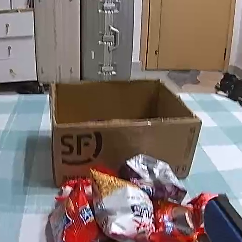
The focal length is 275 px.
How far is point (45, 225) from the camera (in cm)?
42.4
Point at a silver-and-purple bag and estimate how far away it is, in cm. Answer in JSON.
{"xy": [153, 176], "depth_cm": 42.5}
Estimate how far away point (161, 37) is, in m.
2.71
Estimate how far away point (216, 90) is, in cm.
220.7
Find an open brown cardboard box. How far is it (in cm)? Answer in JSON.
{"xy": [124, 132], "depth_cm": 47.3}
